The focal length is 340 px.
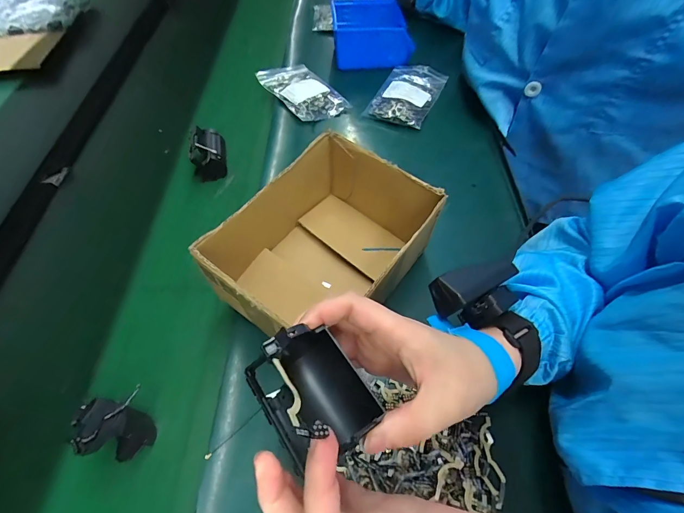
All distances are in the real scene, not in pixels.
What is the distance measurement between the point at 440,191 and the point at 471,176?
194mm

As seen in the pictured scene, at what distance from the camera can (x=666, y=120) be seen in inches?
17.40

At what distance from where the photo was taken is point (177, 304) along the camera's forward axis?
382 mm

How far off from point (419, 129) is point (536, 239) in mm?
256

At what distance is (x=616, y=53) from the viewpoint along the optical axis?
15.66 inches

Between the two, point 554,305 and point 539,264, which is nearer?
point 554,305

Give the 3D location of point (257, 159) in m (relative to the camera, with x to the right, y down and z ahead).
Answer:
(-0.127, -0.145, 0.511)

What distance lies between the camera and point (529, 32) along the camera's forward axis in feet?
1.411

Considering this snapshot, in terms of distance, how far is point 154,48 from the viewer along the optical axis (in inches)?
28.01

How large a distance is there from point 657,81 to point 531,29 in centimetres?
15.1

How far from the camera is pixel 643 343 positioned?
223 mm

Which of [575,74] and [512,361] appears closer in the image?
[512,361]

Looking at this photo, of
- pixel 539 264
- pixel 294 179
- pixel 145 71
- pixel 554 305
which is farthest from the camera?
pixel 145 71

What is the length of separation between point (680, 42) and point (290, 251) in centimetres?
46.8

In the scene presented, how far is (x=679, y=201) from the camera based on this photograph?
8.75 inches

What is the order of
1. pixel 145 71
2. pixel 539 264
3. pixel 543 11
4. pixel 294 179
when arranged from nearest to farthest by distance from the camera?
1. pixel 539 264
2. pixel 294 179
3. pixel 543 11
4. pixel 145 71

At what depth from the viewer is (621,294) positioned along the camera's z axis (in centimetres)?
26.1

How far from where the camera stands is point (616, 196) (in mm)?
280

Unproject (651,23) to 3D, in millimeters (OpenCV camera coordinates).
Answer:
(324, -244, 363)

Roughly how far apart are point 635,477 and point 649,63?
1.396 feet

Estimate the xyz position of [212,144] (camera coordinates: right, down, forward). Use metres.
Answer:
(-0.183, -0.159, 0.482)

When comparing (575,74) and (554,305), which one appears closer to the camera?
(554,305)

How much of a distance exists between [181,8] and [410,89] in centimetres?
54.7
